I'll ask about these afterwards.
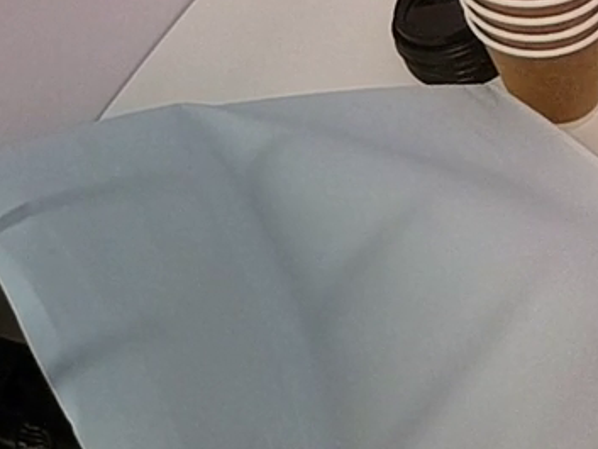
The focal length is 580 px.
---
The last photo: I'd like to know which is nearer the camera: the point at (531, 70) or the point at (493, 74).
The point at (531, 70).
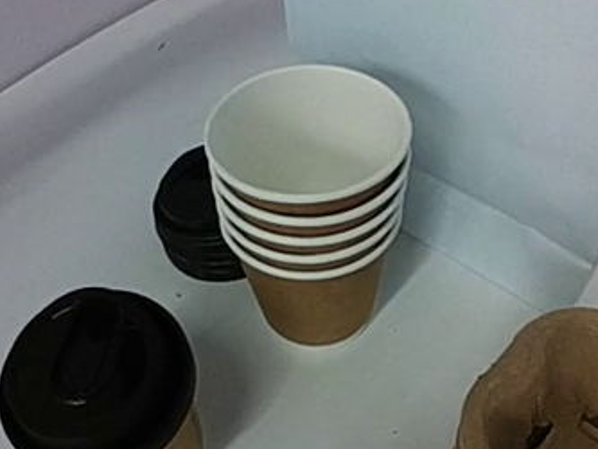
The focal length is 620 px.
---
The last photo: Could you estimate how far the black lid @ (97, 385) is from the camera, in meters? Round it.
0.23 m.
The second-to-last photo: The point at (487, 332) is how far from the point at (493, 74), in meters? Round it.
0.21 m.
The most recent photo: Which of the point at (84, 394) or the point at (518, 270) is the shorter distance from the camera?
The point at (84, 394).
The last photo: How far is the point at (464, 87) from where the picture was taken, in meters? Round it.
0.29 m.
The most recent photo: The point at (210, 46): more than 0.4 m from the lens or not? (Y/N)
Y.
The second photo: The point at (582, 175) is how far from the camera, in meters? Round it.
0.28 m.
